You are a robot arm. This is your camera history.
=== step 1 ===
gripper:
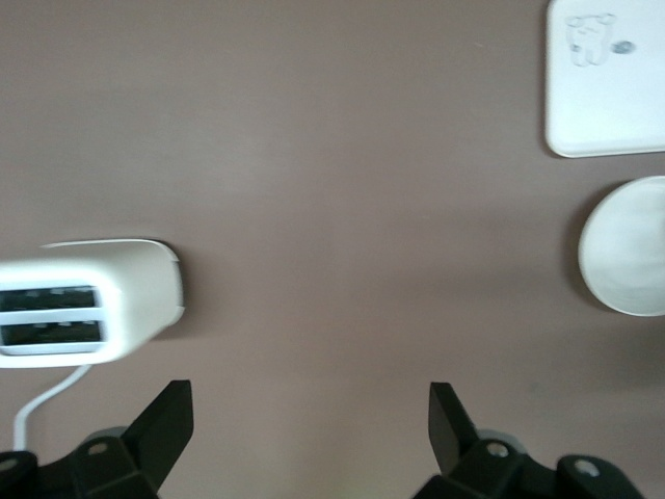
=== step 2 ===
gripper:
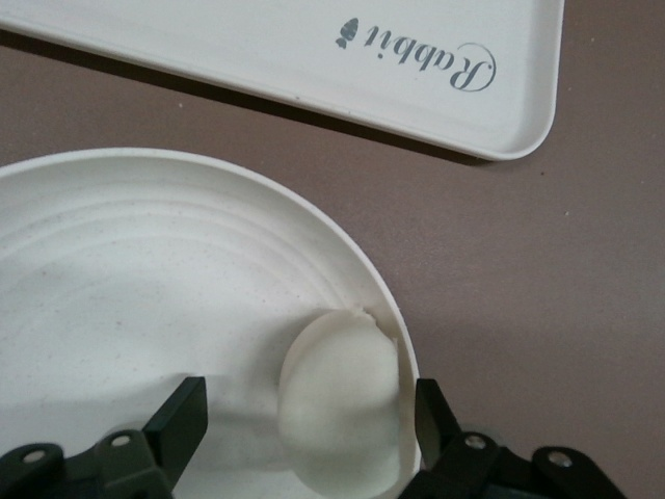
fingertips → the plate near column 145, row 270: 8.4 cm.
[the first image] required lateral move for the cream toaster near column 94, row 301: Left.
